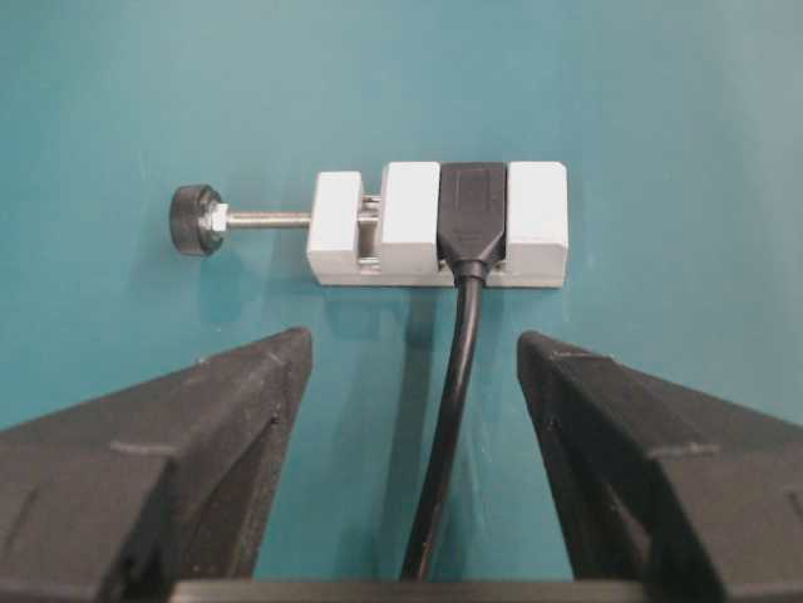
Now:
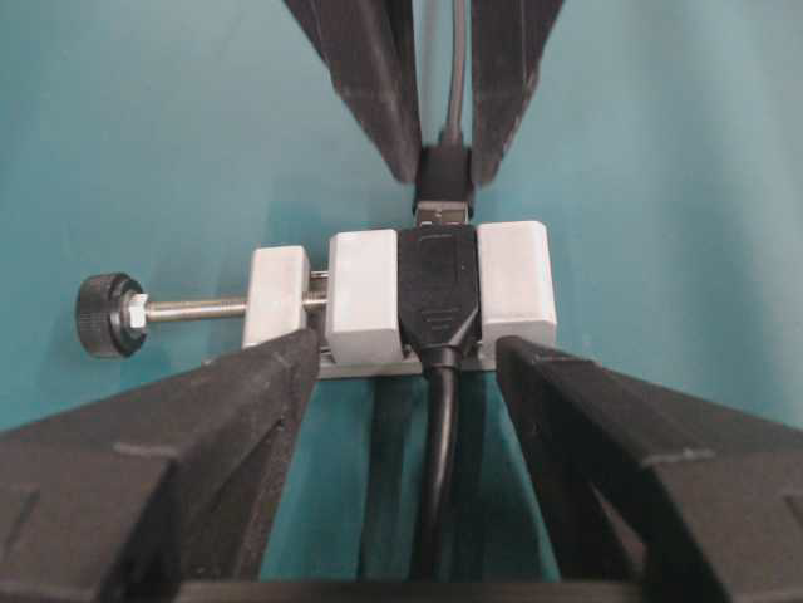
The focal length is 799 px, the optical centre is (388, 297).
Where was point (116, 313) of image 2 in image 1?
[202, 218]
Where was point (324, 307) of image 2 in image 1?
[375, 224]
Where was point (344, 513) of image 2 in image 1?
[385, 389]
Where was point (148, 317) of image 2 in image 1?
[228, 223]
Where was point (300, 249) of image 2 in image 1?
[357, 174]
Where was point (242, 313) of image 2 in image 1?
[307, 225]
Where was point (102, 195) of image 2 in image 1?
[181, 121]
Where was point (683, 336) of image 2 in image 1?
[675, 260]
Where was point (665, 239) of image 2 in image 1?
[667, 179]
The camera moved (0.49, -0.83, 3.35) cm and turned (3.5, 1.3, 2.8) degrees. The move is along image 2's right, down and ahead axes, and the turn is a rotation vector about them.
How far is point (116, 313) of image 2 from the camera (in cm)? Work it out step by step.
In image 1: (202, 218)
Lens distortion: small
Without the rotation = (202, 218) rotated by (-3.5, -1.3, -2.8) degrees = (181, 276)
Shift in x = 181 - 116 = 65 px
Pixels from centre = 181 - 388 = -207 px
Depth = (focal length · move right - pixels from centre · move ahead) / shift = (799 · 0.49 - (-207) · 3.35) / 65 = (391.51 - (-693.45)) / 65 = 1084.96 / 65 = 16.7 cm
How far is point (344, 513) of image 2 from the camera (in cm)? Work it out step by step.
In image 1: (385, 389)
Lens distortion: small
Without the rotation = (385, 389) rotated by (-3.5, -1.3, -2.8) degrees = (373, 439)
Shift in y = 439 - 513 = -74 px
Pixels from centre = 439 - 297 = 142 px
Depth = (focal length · move down - pixels from centre · move ahead) / shift = (799 · (-0.83) - 142 · 3.35) / (-74) = (-663.17 - 475.7) / (-74) = -1138.87 / (-74) = 15.4 cm
